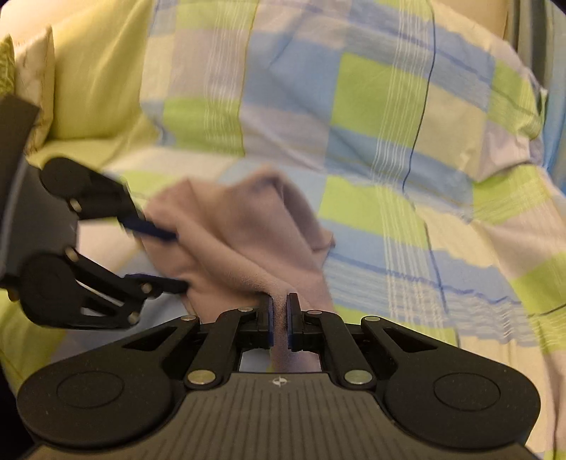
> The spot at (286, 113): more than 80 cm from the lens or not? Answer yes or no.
No
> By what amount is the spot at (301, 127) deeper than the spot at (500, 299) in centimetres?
Around 18.4 cm deeper.
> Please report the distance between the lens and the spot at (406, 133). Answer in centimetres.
It's 43.0 cm away.
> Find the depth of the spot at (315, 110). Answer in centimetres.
Close to 42.4 cm.
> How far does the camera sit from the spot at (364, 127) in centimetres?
43.4 cm or so.
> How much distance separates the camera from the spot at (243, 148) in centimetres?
48.2 cm.
